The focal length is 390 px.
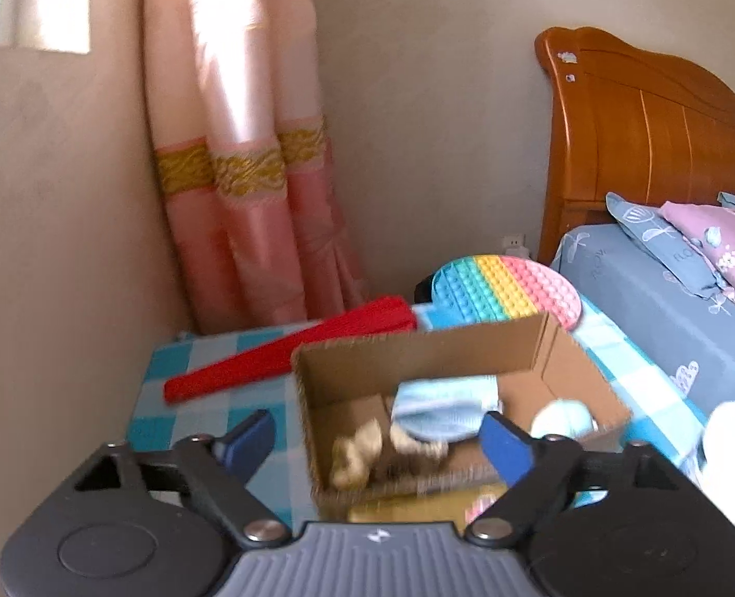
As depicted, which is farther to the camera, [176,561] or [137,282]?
[137,282]

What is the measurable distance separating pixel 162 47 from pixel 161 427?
1.512ft

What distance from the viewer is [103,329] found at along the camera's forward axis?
0.308m

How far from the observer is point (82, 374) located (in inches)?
10.16

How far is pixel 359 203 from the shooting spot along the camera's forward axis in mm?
1073

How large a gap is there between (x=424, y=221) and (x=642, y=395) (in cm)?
89.0

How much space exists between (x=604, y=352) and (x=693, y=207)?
76.4 cm

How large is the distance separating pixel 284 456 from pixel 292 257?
27.3 centimetres

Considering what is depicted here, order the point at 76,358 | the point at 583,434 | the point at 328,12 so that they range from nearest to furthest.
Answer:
the point at 583,434, the point at 76,358, the point at 328,12

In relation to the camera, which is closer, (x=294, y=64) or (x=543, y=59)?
(x=294, y=64)

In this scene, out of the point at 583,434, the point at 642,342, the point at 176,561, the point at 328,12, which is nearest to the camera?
the point at 176,561

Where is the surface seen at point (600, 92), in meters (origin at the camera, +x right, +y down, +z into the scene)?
(0.669, -0.619, 0.868)

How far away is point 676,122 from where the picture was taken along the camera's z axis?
3.005 feet

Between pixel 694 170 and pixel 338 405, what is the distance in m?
1.477

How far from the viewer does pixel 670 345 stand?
0.627 m

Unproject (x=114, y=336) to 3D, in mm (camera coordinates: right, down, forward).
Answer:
(-254, 34, 327)

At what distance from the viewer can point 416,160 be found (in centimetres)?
103.7

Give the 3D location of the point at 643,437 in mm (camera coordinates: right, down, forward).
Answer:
(251, 122, 271)

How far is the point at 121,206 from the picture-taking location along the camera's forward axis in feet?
1.204

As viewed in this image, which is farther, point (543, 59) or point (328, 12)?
point (543, 59)

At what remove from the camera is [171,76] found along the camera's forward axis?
1.301 ft

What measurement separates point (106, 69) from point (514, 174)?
109.3 centimetres

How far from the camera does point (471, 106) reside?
0.972 meters
